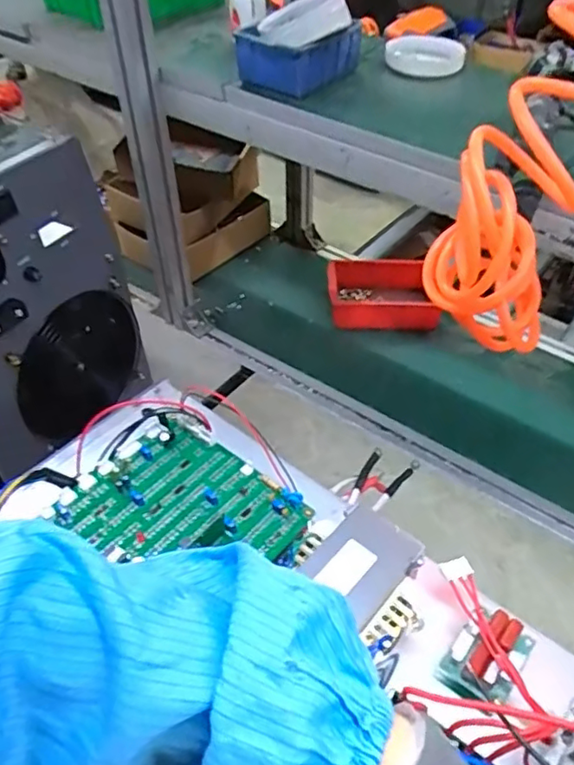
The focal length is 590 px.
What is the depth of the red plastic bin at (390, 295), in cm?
104.7
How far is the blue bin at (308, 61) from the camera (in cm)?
71.1
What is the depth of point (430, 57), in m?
0.76
